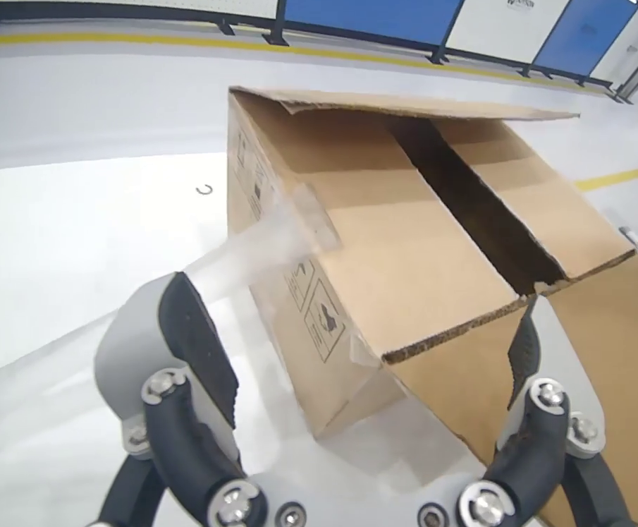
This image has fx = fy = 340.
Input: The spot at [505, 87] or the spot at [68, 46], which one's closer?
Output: That's the spot at [68, 46].
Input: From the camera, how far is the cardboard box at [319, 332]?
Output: Roughly 0.21 meters from the viewpoint.
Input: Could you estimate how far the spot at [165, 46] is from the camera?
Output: Roughly 1.96 meters.
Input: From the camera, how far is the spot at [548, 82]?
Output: Its depth is about 3.59 meters.
